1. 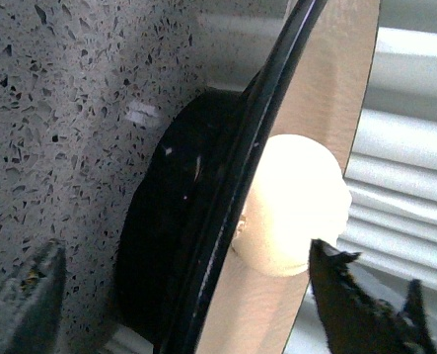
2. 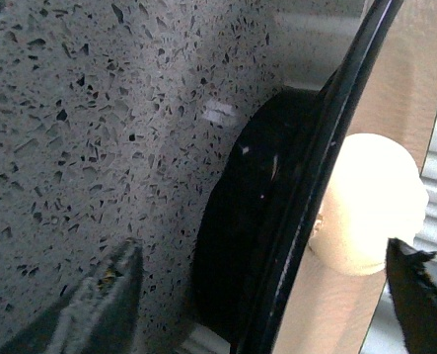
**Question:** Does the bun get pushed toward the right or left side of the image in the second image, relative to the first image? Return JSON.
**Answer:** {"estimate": "right"}

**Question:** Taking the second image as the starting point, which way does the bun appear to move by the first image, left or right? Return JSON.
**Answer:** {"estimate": "left"}

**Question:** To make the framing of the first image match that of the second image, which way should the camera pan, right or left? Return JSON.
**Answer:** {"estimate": "left"}

